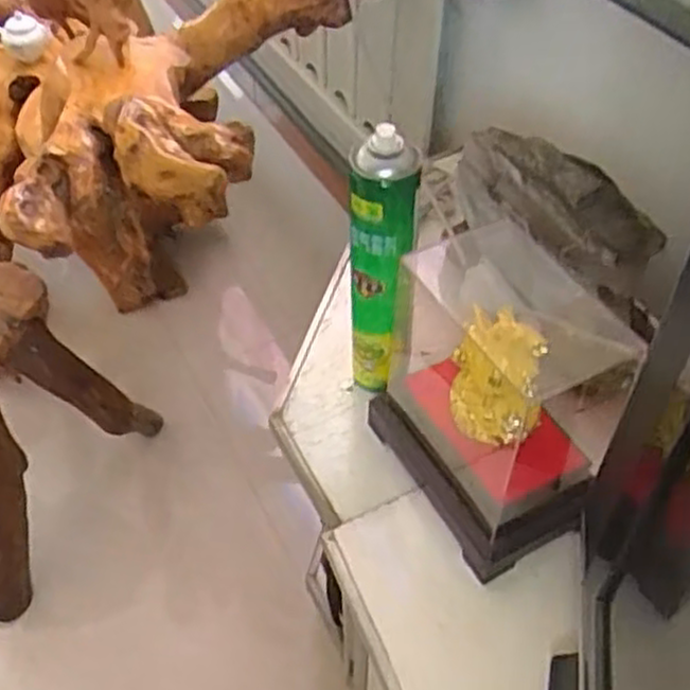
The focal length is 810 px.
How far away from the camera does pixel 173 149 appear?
94.2 centimetres

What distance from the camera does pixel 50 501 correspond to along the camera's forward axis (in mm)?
1515

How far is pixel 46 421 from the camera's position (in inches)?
59.66

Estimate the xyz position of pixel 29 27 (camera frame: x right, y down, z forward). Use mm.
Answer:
(-578, -581, 1475)

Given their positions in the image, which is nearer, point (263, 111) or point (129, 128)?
point (129, 128)

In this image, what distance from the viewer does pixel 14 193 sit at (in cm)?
101.8

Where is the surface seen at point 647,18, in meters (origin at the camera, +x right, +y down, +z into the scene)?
(0.357, -0.386, 0.972)

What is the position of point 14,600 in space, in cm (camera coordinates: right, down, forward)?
(-50.6, 39.1, 123.6)

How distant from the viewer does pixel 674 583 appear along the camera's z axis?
2.318 feet

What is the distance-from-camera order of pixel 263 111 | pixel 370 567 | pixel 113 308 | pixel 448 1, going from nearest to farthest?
pixel 370 567, pixel 448 1, pixel 113 308, pixel 263 111

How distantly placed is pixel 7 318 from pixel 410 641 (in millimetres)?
709

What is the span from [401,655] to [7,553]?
75.5 cm

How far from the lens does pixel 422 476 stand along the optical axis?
82.9cm

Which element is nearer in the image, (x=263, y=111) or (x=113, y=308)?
(x=113, y=308)

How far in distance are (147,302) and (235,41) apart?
71.8 cm

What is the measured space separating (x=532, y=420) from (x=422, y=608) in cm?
20.7

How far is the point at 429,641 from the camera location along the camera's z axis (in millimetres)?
756

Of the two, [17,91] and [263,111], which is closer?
[17,91]

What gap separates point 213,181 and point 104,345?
3.334 ft

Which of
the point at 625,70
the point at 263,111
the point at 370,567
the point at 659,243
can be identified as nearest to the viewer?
the point at 370,567

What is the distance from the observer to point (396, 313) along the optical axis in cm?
82.2

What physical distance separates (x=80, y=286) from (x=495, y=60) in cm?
100.5

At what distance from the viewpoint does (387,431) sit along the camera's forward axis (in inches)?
33.85
